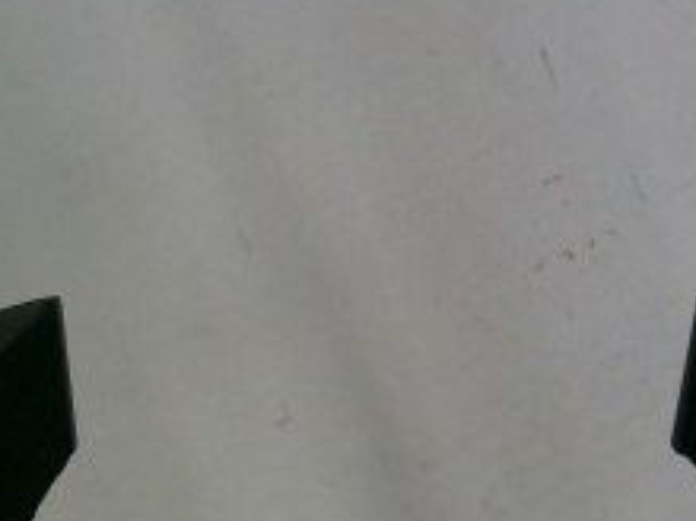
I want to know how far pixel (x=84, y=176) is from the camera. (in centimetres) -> 24.0
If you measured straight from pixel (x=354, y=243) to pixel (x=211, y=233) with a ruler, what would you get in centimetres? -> 5.1
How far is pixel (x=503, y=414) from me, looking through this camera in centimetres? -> 25.1
